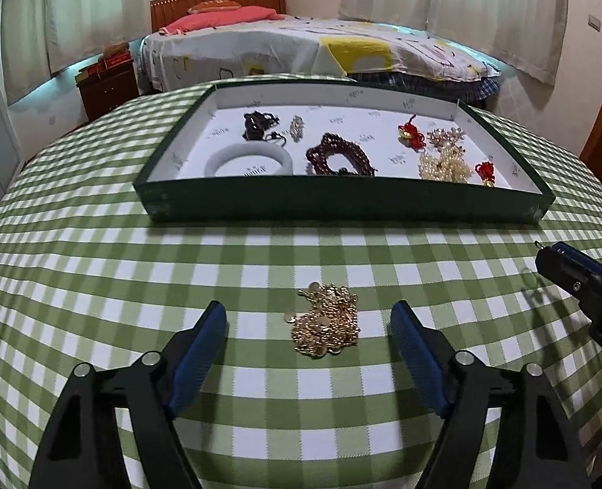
Looking through the camera, the spot at (93, 210) is about 0.176 m away.
Along the camera's viewing axis, the spot at (373, 177) is 0.139 m out.
Measured from the camera, the spot at (427, 376) is 0.072 m away.
